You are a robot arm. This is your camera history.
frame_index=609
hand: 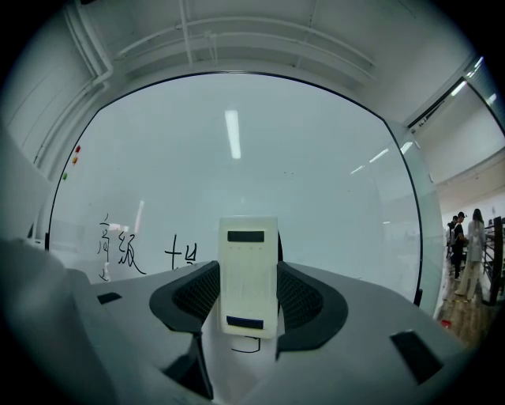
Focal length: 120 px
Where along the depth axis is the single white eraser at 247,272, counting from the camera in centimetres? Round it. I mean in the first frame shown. 9
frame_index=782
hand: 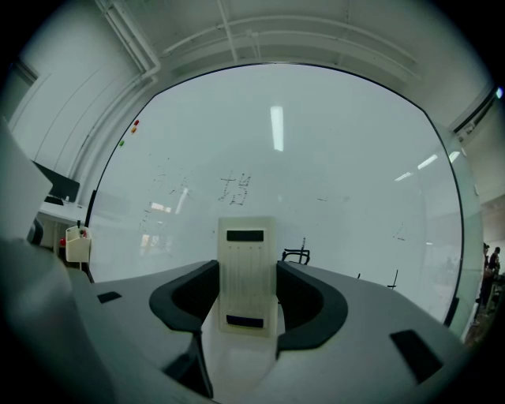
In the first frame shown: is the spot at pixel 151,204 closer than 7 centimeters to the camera No.
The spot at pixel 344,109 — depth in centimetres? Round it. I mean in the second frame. 15
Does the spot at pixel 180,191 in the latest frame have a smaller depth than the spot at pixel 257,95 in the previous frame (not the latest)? Yes.
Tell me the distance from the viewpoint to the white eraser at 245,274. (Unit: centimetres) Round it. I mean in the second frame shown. 9
